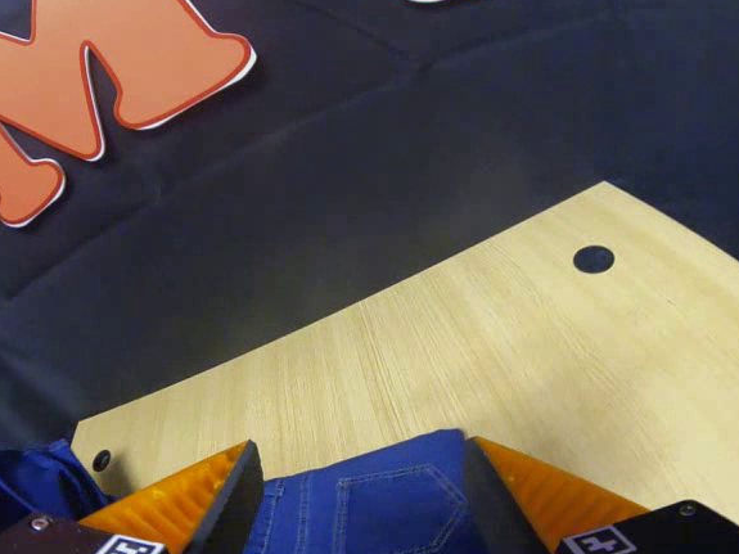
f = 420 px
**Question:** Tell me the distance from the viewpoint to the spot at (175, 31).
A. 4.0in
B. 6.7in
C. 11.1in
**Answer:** C.

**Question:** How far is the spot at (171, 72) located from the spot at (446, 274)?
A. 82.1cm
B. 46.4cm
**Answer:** B.

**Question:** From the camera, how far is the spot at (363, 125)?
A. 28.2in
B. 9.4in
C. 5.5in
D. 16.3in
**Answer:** D.

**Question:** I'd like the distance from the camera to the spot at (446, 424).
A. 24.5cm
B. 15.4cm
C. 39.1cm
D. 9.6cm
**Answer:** C.

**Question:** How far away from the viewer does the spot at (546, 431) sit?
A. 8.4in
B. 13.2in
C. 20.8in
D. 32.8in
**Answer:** B.

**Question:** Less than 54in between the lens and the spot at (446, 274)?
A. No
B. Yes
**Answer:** B.

